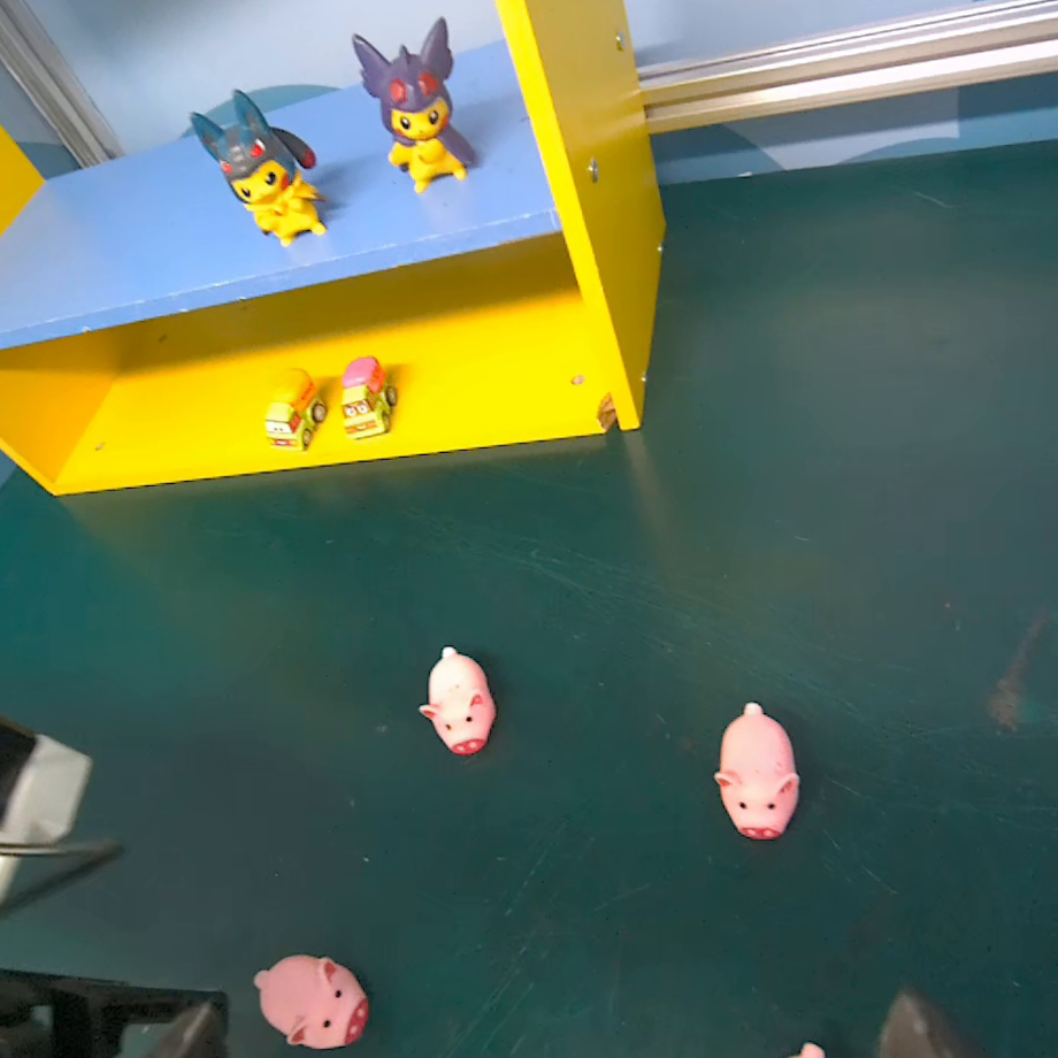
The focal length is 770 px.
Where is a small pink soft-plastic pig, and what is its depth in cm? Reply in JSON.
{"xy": [308, 990], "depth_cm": 34.0}
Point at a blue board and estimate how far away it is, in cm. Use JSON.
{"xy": [131, 243], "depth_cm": 52.6}
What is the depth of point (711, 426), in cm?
46.9
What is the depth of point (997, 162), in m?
0.510
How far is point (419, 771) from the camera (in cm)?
40.7
